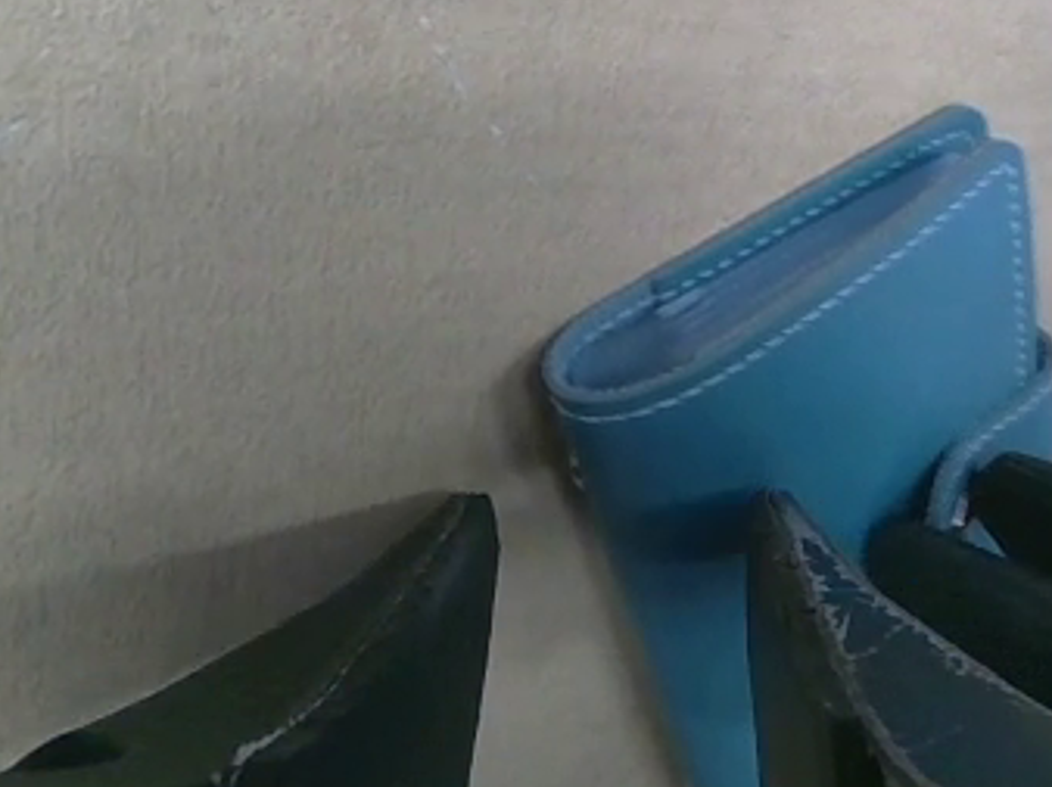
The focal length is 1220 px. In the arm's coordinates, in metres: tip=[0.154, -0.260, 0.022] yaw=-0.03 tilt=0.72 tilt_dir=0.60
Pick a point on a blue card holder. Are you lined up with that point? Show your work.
Blue card holder: at (845, 353)
Going straight down, the gripper lands at: (617, 518)
Error right in the picture ≈ 0.027 m
Error up in the picture ≈ 0.018 m
Picture right, in the arm's axes = (cos(yaw), sin(yaw)) = (cos(-0.03), sin(-0.03)) = (1.000, -0.030)
Picture up, in the arm's axes = (-sin(yaw), cos(yaw)) = (0.030, 1.000)
Move = error right × picture right + error up × picture up = 0.027 × (1.000, -0.030) + 0.018 × (0.030, 1.000) = (0.028, 0.017) m
New position = tip + move = (0.154, -0.260) + (0.028, 0.017) = (0.182, -0.243) m
Distance to move = √(0.028² + 0.017²) = 0.033 m
Lined up (within 0.02 m)? 0.033 ≥ 0.02, so no
